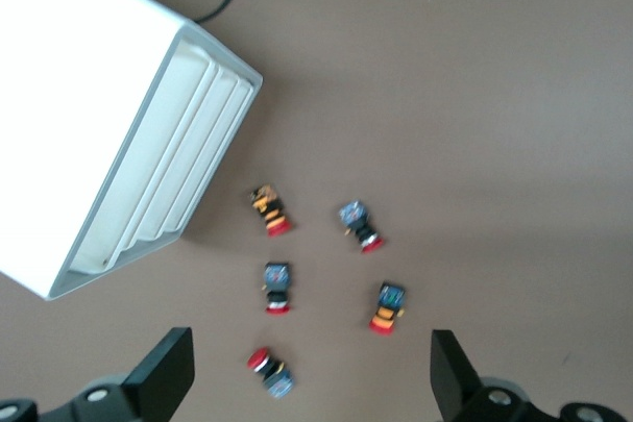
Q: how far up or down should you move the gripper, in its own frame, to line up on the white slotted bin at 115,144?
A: It's 0.094 m up in the gripper's frame.
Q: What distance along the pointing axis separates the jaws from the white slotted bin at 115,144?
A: I'd say 0.188 m.
